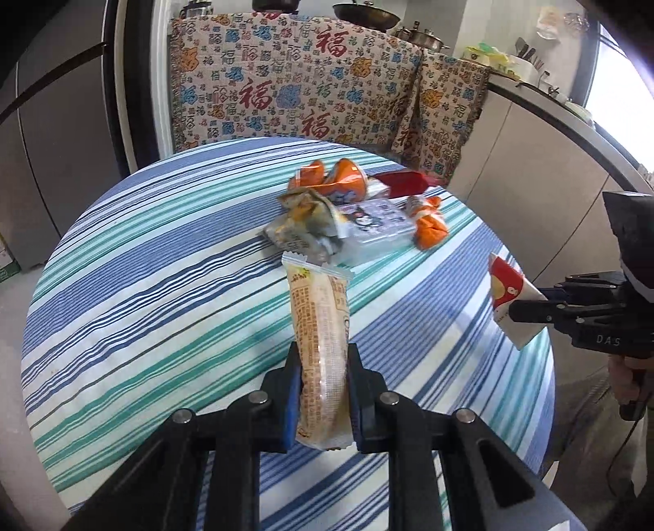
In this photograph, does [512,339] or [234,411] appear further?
[512,339]

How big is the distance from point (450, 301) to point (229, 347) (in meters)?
0.208

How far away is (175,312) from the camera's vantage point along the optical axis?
174mm

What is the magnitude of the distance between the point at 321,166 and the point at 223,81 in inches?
29.37

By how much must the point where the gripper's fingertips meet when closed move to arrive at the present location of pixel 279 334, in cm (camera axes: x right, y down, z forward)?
(-3.2, 0.4, 5.0)

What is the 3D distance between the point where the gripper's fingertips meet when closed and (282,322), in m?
0.065

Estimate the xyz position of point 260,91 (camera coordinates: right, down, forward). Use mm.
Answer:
(-218, -660, 666)

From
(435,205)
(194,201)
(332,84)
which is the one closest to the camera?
(194,201)

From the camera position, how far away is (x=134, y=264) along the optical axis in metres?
0.195

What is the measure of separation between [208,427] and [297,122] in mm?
1001

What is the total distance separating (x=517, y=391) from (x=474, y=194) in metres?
0.879

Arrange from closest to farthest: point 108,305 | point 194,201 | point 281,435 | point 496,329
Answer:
1. point 281,435
2. point 108,305
3. point 496,329
4. point 194,201

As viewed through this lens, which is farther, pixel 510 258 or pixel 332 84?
pixel 332 84

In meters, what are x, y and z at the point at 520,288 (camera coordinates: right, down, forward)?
(0.157, 0.006, 0.154)

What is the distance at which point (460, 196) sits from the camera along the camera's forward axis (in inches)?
34.76

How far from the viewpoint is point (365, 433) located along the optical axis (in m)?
0.065

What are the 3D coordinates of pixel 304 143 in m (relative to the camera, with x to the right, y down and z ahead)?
(-0.037, -0.272, 0.440)

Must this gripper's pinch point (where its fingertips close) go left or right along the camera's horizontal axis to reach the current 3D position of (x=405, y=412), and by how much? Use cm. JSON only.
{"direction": "right", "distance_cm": 2.6}

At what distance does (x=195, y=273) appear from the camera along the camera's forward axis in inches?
7.93

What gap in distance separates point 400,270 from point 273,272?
0.410ft

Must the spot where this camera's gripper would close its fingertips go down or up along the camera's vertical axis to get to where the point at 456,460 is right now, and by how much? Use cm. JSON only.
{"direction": "down", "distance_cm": 1.7}

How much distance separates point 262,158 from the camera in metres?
0.366

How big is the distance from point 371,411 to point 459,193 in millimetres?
1056

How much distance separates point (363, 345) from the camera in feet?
0.608

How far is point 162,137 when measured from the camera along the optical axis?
61.5 cm

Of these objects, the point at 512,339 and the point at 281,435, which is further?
the point at 512,339

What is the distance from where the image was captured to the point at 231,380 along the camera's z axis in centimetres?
15.1
